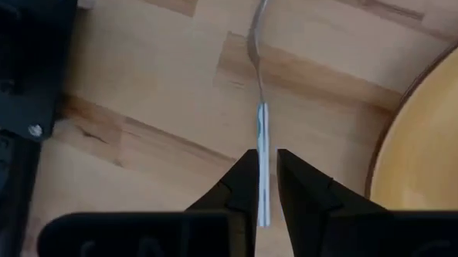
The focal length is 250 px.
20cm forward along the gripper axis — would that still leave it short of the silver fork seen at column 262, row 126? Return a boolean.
False
